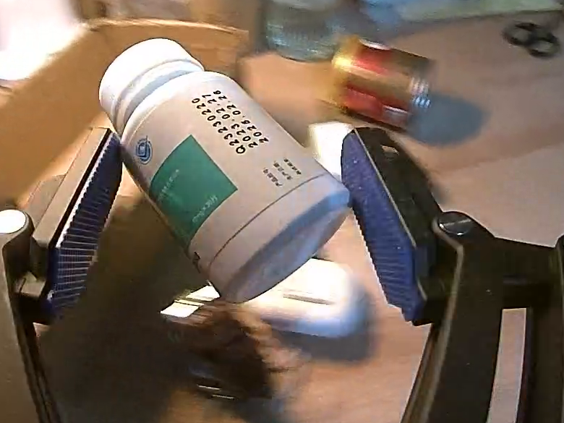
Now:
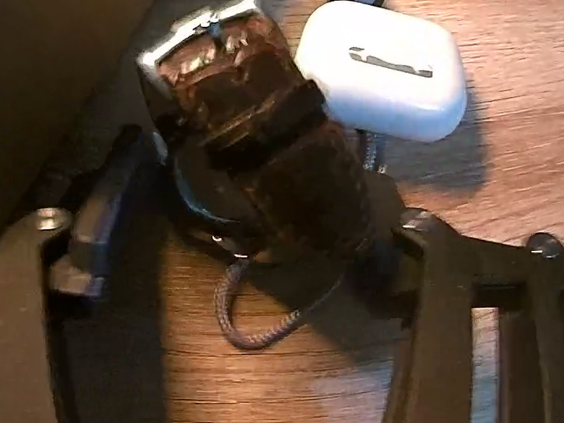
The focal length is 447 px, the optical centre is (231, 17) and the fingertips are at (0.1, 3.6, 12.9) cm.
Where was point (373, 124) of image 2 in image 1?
[295, 329]
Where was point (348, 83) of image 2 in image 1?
[278, 307]
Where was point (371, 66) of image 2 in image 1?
[293, 300]
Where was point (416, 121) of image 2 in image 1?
[324, 327]
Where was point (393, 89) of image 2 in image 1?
[308, 310]
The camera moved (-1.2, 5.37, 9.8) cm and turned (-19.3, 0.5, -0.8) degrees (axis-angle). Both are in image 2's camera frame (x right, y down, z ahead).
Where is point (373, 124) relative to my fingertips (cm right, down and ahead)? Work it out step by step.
Same point in image 1: (295, 329)
Lens distortion: too large to triangulate
Depth ≈ 11.6 cm
Right of the camera ≈ 3.9 cm
Down from the camera ≈ 2.9 cm
Offset = (right, down, depth) − fingertips = (3.9, 2.9, 11.6) − (0.1, 3.6, 12.9) = (3.8, -0.7, -1.3) cm
Between the fingers? maybe
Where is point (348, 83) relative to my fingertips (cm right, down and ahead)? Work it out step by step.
Same point in image 1: (278, 307)
Lens distortion: too large to triangulate
Depth ≈ 11.7 cm
Right of the camera ≈ 3.2 cm
Down from the camera ≈ 1.8 cm
Offset = (right, down, depth) − fingertips = (3.2, 1.8, 11.7) − (0.1, 3.6, 12.9) = (3.1, -1.8, -1.2) cm
Between the fingers? no
